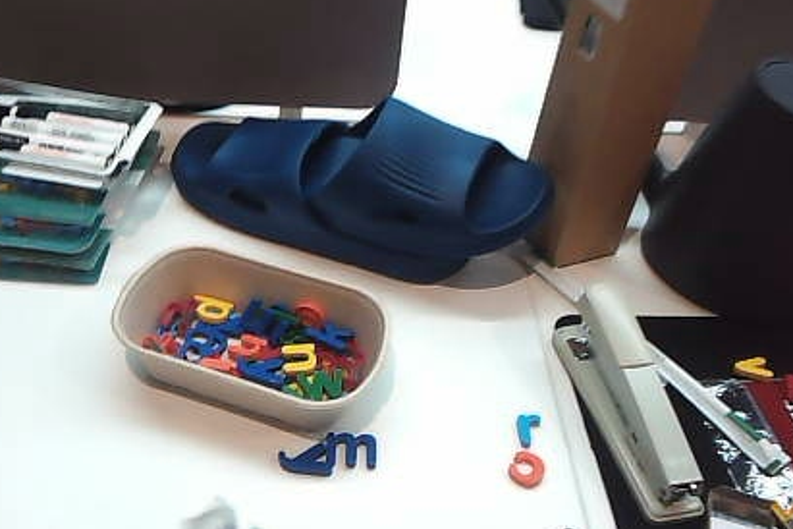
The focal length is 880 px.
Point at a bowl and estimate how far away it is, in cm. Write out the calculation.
Pixel: (176, 275)
Opposite edges: (226, 408), (273, 267)
Apparent size = √((273 − 226)² + (408 − 267)²) = 149 px
Actual size ≈ 11.1 cm
Depth = focal length × actual size ÷ apparent size = 880 × 11.1 ÷ 149 = 65.6 cm
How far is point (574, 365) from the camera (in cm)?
63.2
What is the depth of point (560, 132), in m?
0.675
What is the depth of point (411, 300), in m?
0.690
